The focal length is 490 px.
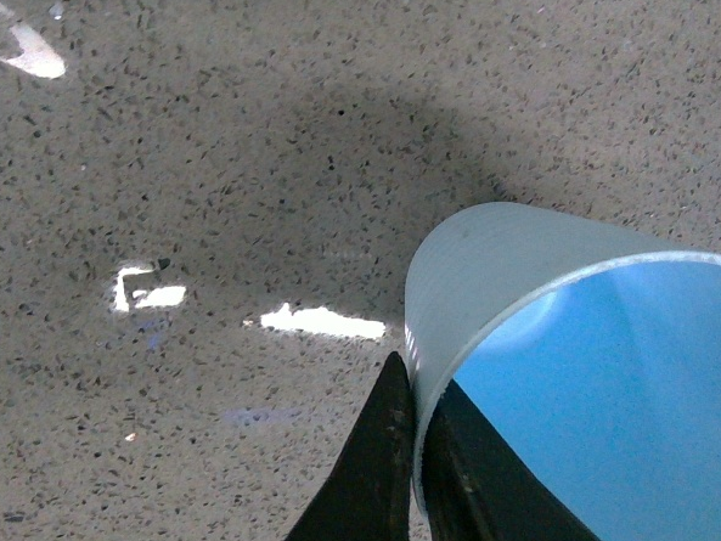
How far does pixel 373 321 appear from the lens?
18.0 centimetres

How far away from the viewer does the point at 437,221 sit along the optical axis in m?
0.177

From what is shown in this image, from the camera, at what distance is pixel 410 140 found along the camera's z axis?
16.9 cm

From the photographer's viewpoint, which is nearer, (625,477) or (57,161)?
(625,477)

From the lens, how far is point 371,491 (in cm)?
6.3

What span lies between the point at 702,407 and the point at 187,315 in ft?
0.487

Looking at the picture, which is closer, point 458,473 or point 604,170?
point 458,473

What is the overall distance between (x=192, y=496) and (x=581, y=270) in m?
0.163

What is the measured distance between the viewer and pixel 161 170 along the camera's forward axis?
15.1cm

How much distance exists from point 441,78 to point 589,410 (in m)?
0.116

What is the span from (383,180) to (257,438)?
104 millimetres

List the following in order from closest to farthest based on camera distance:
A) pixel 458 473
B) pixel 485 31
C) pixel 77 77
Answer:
pixel 458 473 < pixel 77 77 < pixel 485 31

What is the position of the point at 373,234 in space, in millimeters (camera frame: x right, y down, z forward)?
(5, -13, 173)

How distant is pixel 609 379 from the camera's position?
0.458 ft

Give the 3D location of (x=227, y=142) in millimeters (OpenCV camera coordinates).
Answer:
(-42, -40, 155)

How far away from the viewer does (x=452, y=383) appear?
0.087 metres

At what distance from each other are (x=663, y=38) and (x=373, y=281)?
5.66 inches

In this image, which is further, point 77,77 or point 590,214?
point 590,214

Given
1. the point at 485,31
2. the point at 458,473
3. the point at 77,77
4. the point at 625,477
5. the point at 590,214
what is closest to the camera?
the point at 458,473

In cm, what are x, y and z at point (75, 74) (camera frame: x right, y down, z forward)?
(-8.3, -5.7, 14.1)

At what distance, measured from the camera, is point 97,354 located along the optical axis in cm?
15.7

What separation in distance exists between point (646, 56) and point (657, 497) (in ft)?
0.519

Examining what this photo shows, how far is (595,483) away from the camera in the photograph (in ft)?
0.390
